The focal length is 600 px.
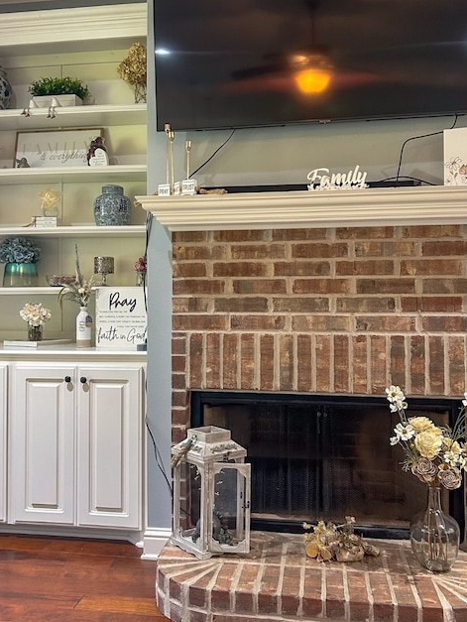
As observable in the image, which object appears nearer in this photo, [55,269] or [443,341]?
[443,341]

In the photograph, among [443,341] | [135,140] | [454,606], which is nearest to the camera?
[454,606]

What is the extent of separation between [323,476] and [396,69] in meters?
1.63

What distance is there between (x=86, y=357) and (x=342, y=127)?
1.48 meters

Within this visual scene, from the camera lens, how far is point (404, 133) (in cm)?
237

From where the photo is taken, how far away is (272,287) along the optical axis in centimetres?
245

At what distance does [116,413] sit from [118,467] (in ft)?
0.77

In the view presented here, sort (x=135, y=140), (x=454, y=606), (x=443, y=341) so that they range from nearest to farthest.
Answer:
(x=454, y=606), (x=443, y=341), (x=135, y=140)

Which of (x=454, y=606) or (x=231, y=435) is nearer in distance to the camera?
(x=454, y=606)

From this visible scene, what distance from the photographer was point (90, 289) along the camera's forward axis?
2.88m

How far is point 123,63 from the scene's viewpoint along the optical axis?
280cm

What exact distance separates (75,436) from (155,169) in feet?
4.03

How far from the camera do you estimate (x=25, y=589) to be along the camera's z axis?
2.30m

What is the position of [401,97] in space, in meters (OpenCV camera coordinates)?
(0.63, -0.81, 2.25)

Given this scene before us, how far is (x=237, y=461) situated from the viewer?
7.53 feet

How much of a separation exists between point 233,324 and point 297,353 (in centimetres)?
29

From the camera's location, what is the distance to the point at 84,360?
268 centimetres

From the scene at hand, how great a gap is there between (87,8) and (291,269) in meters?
1.62

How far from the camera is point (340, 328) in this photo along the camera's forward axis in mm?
2415

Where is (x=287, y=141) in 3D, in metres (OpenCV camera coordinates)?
(0.22, -0.70, 2.45)

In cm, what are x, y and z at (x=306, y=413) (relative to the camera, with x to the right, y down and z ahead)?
(30, 42, 252)

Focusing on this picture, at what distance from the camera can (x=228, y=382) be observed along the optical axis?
8.17 ft
